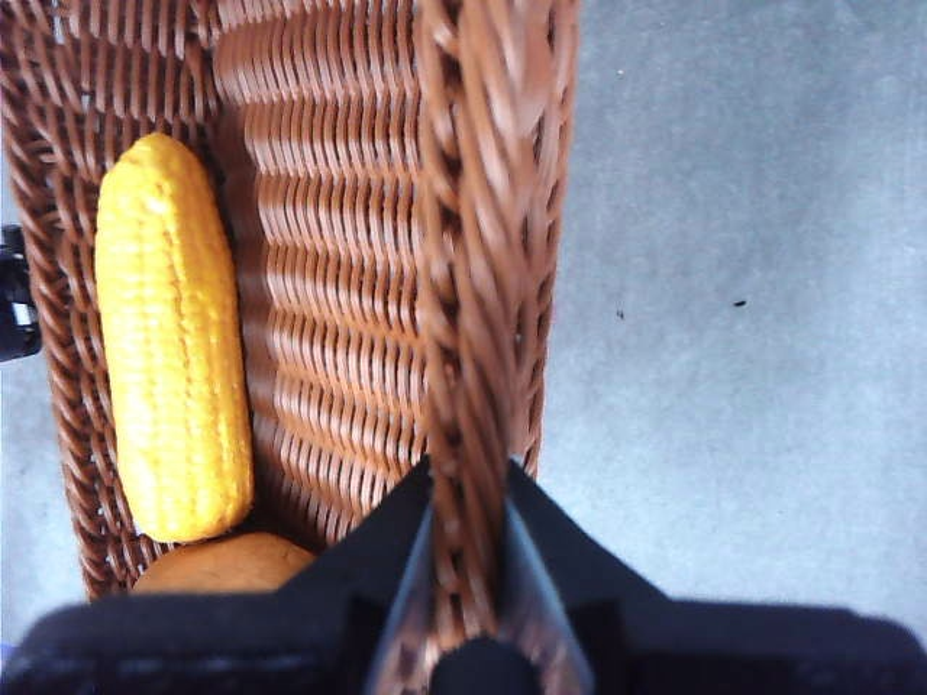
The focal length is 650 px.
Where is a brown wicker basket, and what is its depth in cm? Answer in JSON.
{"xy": [349, 291], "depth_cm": 19.5}
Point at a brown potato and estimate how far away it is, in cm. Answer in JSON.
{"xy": [223, 565], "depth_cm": 21.5}
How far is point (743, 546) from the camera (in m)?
0.313
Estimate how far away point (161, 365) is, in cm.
21.2
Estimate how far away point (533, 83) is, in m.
0.100
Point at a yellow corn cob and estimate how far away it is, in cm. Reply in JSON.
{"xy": [171, 333], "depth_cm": 21.1}
